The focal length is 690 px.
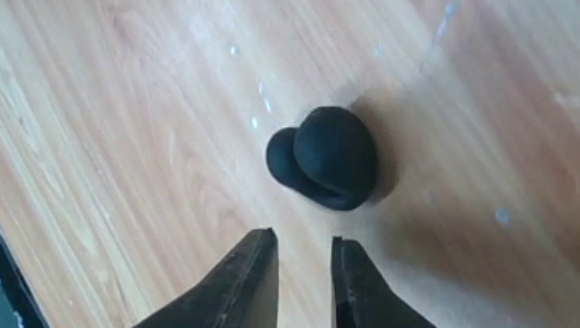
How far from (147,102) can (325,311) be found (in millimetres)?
80

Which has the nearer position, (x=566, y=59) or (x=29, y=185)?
(x=566, y=59)

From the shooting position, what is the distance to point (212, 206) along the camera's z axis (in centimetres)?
19.4

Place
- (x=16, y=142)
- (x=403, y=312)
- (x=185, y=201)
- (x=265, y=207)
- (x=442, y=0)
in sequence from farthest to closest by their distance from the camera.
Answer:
(x=16, y=142), (x=185, y=201), (x=265, y=207), (x=442, y=0), (x=403, y=312)

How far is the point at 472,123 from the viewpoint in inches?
4.87

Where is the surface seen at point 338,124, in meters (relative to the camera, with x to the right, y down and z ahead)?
(0.010, -0.008, 0.140)

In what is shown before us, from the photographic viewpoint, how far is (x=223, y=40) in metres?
0.167

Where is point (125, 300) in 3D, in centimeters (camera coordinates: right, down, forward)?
(-6.0, 5.0, 25.4)

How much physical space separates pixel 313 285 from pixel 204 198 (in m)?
0.043

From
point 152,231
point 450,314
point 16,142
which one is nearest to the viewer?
point 450,314

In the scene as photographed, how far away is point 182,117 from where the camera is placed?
0.190 metres

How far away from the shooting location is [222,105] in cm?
17.6

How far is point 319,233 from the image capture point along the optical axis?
0.164 metres

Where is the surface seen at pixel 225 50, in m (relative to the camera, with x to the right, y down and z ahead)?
(-0.015, -0.028, 0.169)

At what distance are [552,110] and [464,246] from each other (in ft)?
0.114

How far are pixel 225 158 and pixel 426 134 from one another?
0.066 m

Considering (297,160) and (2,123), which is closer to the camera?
(297,160)

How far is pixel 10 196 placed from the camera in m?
0.305

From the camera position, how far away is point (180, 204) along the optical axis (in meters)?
0.206

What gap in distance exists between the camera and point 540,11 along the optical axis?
108 mm

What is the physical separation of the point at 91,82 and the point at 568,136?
6.15 inches

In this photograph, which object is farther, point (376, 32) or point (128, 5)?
point (128, 5)
